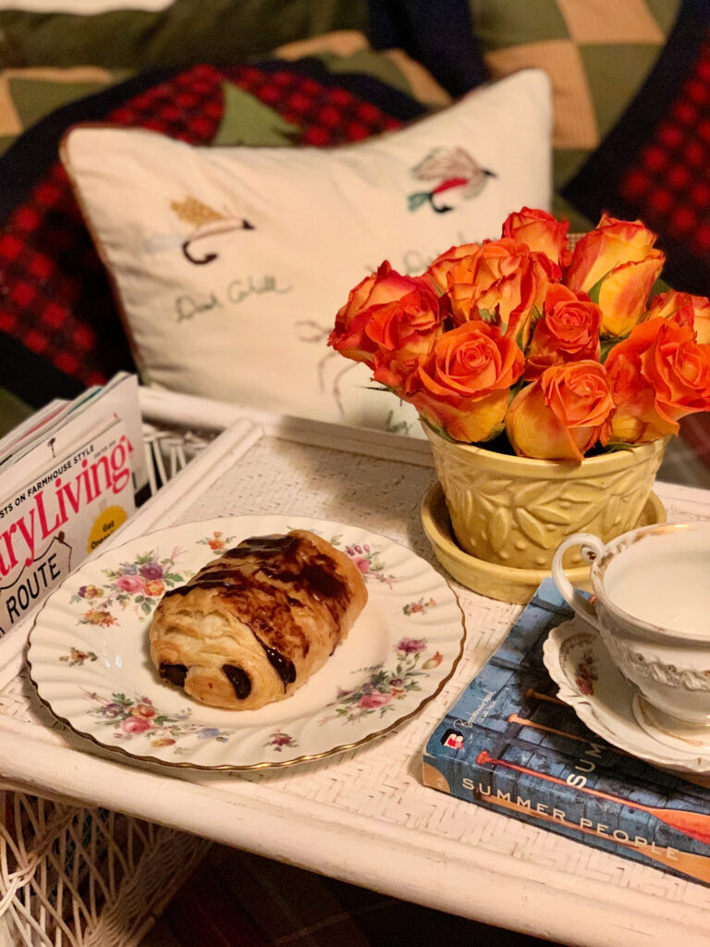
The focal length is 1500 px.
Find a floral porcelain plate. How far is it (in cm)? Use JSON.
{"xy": [271, 735], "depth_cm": 82.3}
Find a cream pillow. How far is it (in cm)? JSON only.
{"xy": [297, 240], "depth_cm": 121.7}
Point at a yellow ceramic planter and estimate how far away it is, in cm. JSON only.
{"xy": [539, 499], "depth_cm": 89.1}
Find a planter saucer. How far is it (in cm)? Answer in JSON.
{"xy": [495, 572], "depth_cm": 92.7}
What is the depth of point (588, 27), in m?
1.490
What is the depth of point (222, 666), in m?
0.838
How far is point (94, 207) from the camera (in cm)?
119.5
